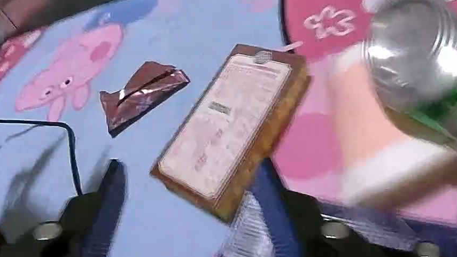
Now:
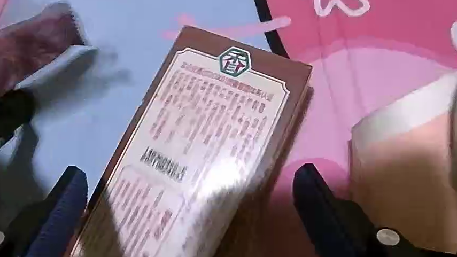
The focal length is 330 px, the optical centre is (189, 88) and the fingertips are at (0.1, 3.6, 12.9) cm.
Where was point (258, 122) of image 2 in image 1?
[272, 83]
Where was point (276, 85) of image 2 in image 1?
[284, 66]
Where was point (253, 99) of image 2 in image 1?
[270, 73]
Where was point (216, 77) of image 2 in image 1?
[251, 65]
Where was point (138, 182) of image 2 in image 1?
[204, 118]
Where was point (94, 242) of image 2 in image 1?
[174, 153]
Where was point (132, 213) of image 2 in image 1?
[199, 134]
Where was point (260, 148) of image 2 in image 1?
[272, 95]
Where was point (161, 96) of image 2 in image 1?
[221, 77]
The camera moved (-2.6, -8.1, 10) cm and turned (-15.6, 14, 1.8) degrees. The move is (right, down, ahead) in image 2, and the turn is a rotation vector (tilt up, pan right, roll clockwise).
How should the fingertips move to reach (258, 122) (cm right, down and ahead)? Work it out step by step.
In image 1: (272, 83)
Lens distortion: small
With the camera's turn undone = (272, 83) rotated by (15.6, -14, -1.8) degrees = (189, -10)
Shift in y = -10 - 122 = -132 px
Pixels from centre = -10 - 88 = -98 px
Depth = (focal length · move down - pixels from centre · move ahead) / shift = (330 · (-8.1) - (-98) · 10) / (-132) = (-2673 - (-980)) / (-132) = -1693 / (-132) = 12.8 cm
Right of the camera = (x - centre x) · depth / focal length = (258 - 189) · 12.8 / 330 = 2.7 cm
Down from the camera = (y - centre y) · depth / focal length = (122 - 88) · 12.8 / 330 = 1.3 cm
Offset = (right, down, depth) - fingertips = (2.7, 1.3, 12.8) - (0.1, 3.6, 12.9) = (2.6, -2.3, -0.1) cm
If I closed now, would that point be between the fingertips? no
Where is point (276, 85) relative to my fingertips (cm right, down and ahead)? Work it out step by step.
In image 1: (284, 66)
Lens distortion: small
With the camera's turn undone = (284, 66) rotated by (15.6, -14, -1.8) degrees = (201, -28)
Shift in y = -28 - 85 = -113 px
Pixels from centre = -28 - 88 = -116 px
Depth = (focal length · move down - pixels from centre · move ahead) / shift = (330 · (-8.1) - (-116) · 10) / (-113) = (-2673 - (-1160)) / (-113) = -1513 / (-113) = 13.4 cm
Right of the camera = (x - centre x) · depth / focal length = (276 - 189) · 13.4 / 330 = 3.5 cm
Down from the camera = (y - centre y) · depth / focal length = (85 - 88) · 13.4 / 330 = -0.1 cm
Offset = (right, down, depth) - fingertips = (3.5, -0.1, 13.4) - (0.1, 3.6, 12.9) = (3.4, -3.7, 0.5) cm
If I closed now, would that point be between the fingertips? no
